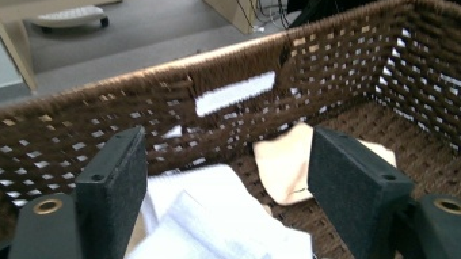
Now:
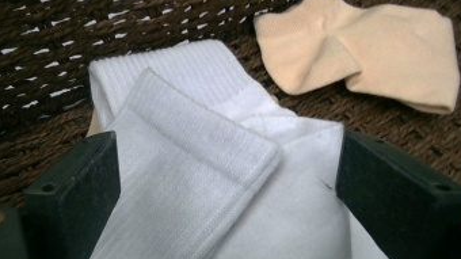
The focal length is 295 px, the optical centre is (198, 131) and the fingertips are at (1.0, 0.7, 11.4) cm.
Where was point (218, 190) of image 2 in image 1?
out of view
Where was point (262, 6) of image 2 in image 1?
[259, 134]
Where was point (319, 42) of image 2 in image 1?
[300, 164]
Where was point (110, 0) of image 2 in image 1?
[158, 139]
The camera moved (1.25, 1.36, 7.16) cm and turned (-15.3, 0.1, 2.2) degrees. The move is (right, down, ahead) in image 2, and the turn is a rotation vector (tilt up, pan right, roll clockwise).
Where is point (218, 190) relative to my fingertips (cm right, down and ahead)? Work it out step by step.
In image 1: out of view, so can't triangulate
Depth ≈ 10.3 cm
Right of the camera = (x − centre x) × depth / focal length = (218 − 198) × 10.3 / 295 = 0.7 cm
Down from the camera = (y − centre y) × depth / focal length = (190 − 131) × 10.3 / 295 = 2.1 cm
Offset = (right, down, depth) − fingertips = (0.7, 2.1, 10.3) − (1.0, 0.7, 11.4) = (-0.3, 1.4, -1.1) cm
Would the fingertips close on that exact spot? yes
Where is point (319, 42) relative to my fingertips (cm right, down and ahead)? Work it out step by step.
In image 1: (300, 164)
Lens distortion: small
Without the rotation = (300, 164) rotated by (15.3, -0.1, -2.2) degrees = (300, 81)
Parallax in y = 81 − 42 = 39 px
Pixels from centre = 81 − 131 = -50 px
Depth = (focal length × move down − pixels from centre × move ahead) / parallax = (295 × 1.36 − (-50) × 7.16) / 39 = (401.2 − (-358)) / 39 = 759.2 / 39 = 19.5 cm
Right of the camera = (x − centre x) × depth / focal length = (319 − 198) × 19.5 / 295 = 8.0 cm
Down from the camera = (y − centre y) × depth / focal length = (42 − 131) × 19.5 / 295 = -5.9 cm
Offset = (right, down, depth) − fingertips = (8.0, -5.9, 19.5) − (1.0, 0.7, 11.4) = (7.0, -6.6, 8.1) cm
Would the fingertips close on that exact spot? no
